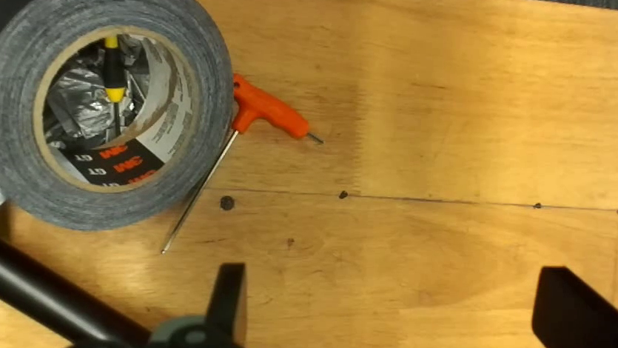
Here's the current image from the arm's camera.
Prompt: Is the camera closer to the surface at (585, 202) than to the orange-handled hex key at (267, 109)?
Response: no

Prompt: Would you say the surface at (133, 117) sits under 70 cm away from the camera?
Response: yes

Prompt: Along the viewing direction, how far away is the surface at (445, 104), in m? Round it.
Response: 0.38

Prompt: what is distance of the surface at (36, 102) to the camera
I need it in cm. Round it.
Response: 23

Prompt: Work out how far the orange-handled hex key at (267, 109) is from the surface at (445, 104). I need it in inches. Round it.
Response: 5

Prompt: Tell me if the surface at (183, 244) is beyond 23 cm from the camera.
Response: yes

